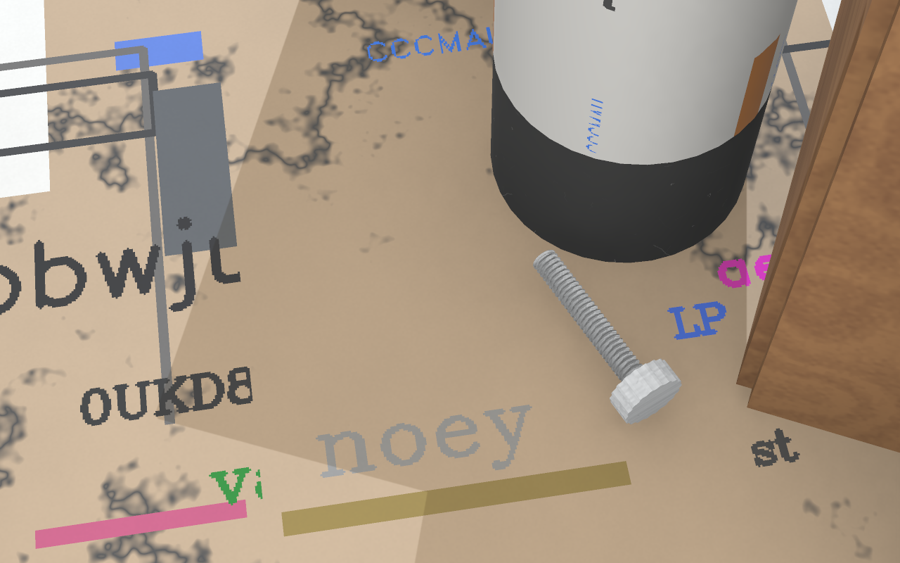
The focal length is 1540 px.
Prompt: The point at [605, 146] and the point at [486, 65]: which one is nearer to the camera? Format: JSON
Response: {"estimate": "point at [605, 146]"}

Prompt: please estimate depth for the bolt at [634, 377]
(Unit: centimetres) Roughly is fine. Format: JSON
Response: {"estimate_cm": 32}

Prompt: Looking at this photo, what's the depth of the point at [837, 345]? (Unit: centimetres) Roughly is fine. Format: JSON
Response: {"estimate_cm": 29}

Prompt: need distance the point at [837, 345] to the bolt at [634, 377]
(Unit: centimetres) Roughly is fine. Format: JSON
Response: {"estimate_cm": 4}

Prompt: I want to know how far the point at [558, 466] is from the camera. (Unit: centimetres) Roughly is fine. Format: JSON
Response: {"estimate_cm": 32}

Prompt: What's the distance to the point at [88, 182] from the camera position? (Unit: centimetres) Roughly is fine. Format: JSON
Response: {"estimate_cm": 36}

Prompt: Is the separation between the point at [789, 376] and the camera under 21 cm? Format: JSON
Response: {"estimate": false}

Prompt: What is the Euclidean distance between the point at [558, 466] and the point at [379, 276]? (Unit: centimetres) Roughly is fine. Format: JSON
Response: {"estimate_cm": 6}

